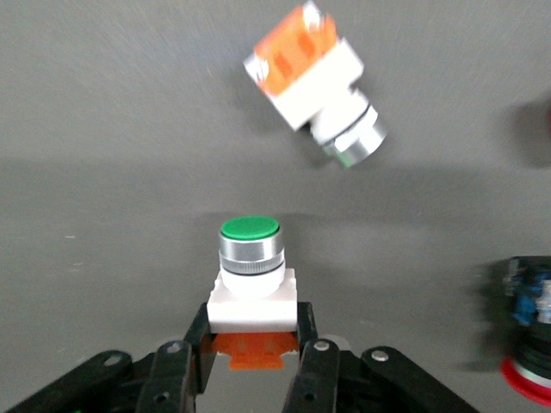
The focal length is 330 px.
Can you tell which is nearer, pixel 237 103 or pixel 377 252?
pixel 237 103

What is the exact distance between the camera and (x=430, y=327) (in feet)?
0.671

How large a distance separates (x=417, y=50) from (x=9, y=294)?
0.883 ft

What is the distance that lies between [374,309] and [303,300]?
0.142 feet

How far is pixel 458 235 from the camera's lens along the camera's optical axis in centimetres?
18.5

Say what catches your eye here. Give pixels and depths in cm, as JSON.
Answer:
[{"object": "green button", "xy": [250, 261], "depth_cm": 14.1}]

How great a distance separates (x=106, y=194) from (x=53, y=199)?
0.030 metres

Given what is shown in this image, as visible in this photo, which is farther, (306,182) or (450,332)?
(450,332)

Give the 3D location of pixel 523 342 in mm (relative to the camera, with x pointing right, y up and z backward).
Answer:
(136, -74, -184)

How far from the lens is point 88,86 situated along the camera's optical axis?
16.5cm

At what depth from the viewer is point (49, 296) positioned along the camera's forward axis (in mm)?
204

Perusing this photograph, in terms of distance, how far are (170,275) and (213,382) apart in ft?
0.271

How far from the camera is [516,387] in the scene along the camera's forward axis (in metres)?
0.185

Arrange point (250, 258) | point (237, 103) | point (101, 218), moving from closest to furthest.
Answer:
point (250, 258), point (237, 103), point (101, 218)

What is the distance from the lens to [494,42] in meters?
0.155

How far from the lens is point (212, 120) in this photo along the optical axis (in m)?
0.169

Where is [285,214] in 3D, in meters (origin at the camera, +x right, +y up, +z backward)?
(0.004, -0.002, -0.184)

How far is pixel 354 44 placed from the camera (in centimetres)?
15.7
